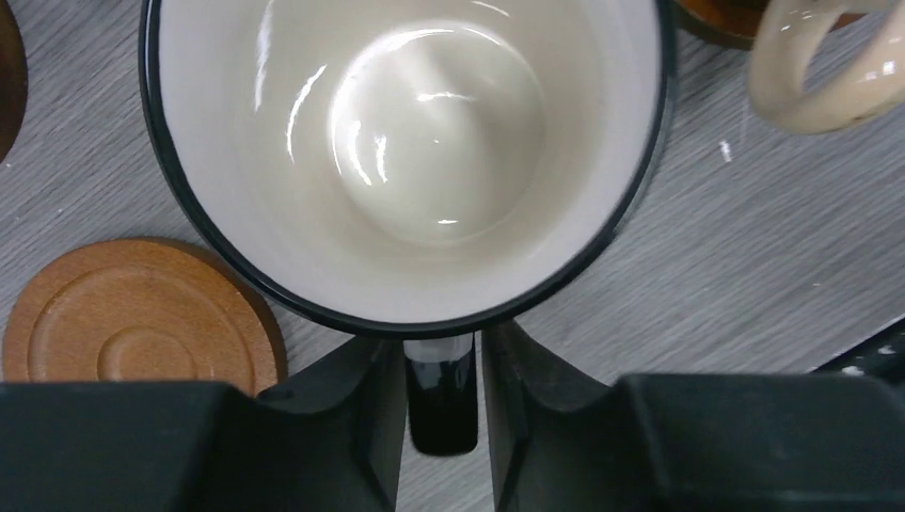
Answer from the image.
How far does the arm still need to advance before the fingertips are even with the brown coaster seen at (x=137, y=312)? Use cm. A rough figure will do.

Ignoring sideways offset, the brown coaster seen at (x=137, y=312) is ahead of the fingertips along the approach axis by 2 cm.

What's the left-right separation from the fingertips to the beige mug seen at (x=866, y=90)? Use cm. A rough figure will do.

Relative to the jaws, the side-to-side position of the beige mug seen at (x=866, y=90) is 9 cm to the right.

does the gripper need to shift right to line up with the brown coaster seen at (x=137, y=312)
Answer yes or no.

No.

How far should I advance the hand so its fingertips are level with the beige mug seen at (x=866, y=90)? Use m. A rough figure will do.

Counting only the direction the gripper points, the beige mug seen at (x=866, y=90) is ahead of the jaw tips by 0.01 m.

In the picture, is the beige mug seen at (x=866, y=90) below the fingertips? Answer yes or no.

No.

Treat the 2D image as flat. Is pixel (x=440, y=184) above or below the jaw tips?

Pixel (x=440, y=184) appears above the jaw tips in the 2D image.

